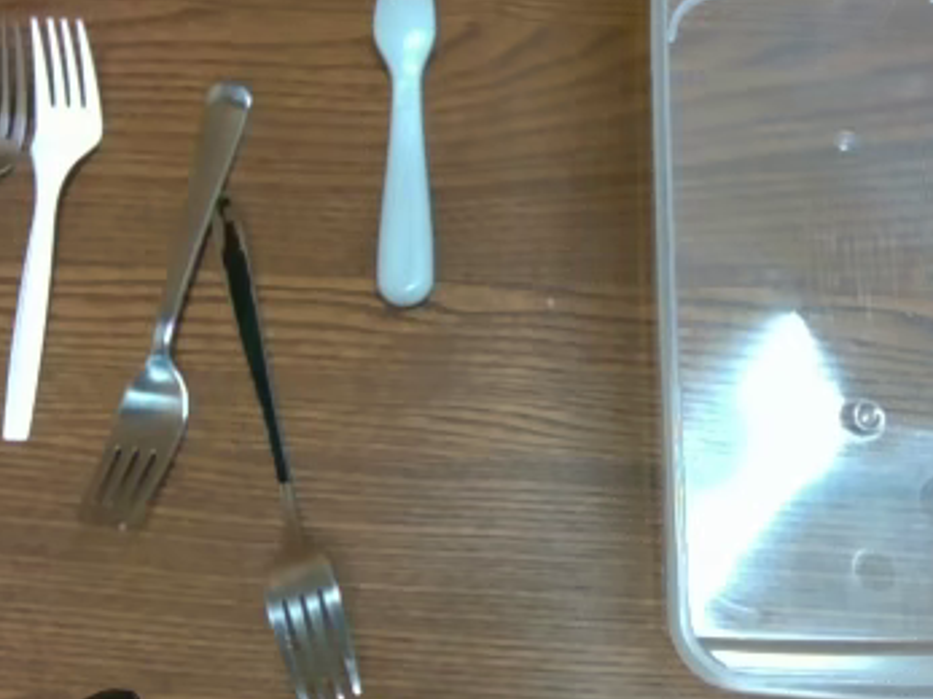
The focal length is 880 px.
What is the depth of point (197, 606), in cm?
31.2
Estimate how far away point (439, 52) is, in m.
0.37
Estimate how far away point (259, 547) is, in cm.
31.8
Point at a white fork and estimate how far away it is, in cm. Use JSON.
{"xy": [65, 87], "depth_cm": 35.7}
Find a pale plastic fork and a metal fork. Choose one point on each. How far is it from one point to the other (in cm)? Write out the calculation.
Pale plastic fork: pixel (404, 17), depth ≈ 36.7 cm
Metal fork: pixel (149, 434), depth ≈ 32.4 cm
Difference in the image plane ≈ 19.6 cm
Depth difference = 36.7 - 32.4 = 4.3 cm
Total distance = √(difference in the image plane² + depth difference²) = √(19.6² + 4.3²) = 20.1 cm
